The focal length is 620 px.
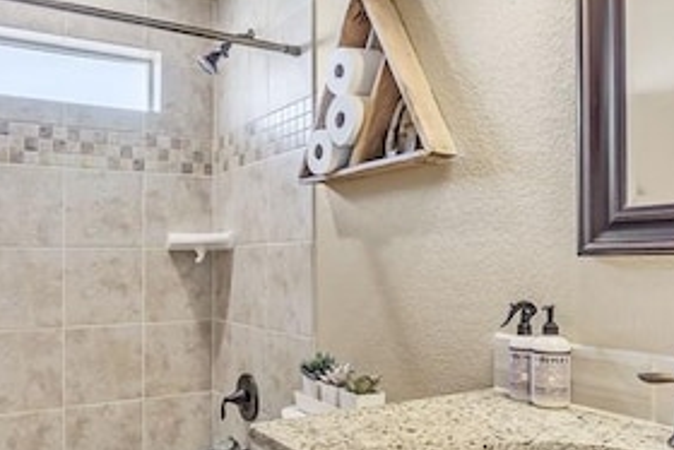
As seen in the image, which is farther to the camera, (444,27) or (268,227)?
(268,227)

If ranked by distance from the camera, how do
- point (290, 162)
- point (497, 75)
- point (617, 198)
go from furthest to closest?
1. point (290, 162)
2. point (497, 75)
3. point (617, 198)

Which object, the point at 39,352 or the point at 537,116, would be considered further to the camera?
the point at 39,352

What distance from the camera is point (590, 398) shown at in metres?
1.08

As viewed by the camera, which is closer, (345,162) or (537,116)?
(537,116)

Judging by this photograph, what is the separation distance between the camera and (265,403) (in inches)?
82.1

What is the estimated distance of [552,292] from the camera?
1.16 meters

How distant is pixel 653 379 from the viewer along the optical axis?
827mm

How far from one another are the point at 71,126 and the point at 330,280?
118cm

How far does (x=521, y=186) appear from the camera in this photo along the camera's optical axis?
1227 mm

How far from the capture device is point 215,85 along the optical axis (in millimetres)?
2518

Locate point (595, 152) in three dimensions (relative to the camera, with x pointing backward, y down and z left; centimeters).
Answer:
(-109, -11, -43)

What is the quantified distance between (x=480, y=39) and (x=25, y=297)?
171 cm

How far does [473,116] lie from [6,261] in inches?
65.0

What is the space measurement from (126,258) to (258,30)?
3.19 ft

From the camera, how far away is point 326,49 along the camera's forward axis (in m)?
1.88

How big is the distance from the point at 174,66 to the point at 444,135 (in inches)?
57.8

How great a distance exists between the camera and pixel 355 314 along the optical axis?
167 centimetres

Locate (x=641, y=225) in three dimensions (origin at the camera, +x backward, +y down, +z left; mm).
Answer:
(-1027, 6, -476)

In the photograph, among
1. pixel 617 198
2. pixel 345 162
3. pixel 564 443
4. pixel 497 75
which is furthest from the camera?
pixel 345 162

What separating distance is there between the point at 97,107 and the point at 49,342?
89 centimetres

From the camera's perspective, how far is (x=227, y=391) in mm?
2341

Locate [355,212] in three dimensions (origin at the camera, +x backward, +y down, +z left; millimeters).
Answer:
(-1685, -25, -41)
